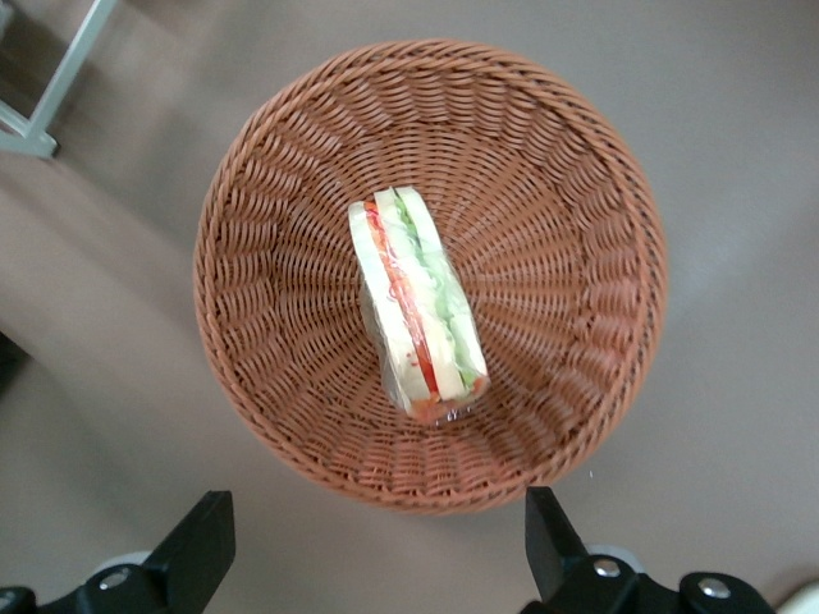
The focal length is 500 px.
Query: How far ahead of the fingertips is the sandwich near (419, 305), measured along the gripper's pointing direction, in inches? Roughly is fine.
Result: About 4in.
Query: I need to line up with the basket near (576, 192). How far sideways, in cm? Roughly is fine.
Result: 12cm to the right.
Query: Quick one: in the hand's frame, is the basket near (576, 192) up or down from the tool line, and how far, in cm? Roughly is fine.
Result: 10cm up.
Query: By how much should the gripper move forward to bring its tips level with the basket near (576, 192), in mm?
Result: About 175mm.
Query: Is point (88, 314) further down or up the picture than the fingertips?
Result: Up.
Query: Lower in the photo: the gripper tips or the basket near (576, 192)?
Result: The gripper tips.
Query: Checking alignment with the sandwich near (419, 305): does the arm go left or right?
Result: Right.
